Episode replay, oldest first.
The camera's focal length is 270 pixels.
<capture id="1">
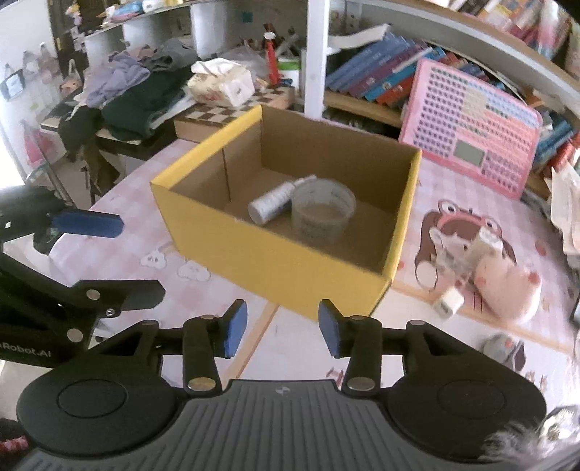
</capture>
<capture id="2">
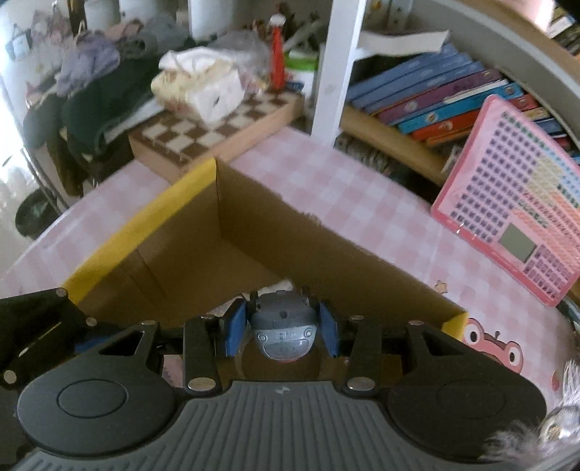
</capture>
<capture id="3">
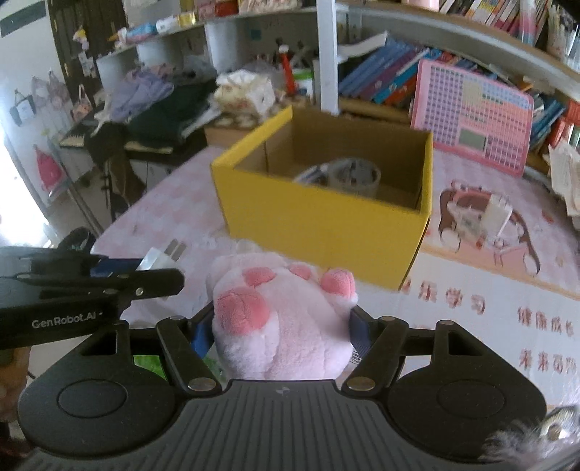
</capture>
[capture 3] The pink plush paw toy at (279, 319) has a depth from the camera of 10.3 cm.
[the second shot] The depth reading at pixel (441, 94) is 32.8 cm.
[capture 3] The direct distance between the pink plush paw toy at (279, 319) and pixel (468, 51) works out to 88.9 cm.
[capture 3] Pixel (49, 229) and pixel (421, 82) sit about 248.2 cm from each other.
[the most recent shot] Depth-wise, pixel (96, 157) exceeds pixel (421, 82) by 13.9 cm.
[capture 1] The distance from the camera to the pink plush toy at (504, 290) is 24.3 cm.
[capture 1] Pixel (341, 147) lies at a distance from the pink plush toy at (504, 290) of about 28.9 cm.
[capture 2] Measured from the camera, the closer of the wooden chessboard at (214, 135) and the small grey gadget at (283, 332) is the small grey gadget.
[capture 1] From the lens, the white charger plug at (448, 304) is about 26.3 cm away.
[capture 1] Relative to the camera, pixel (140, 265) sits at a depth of 32.3 cm.
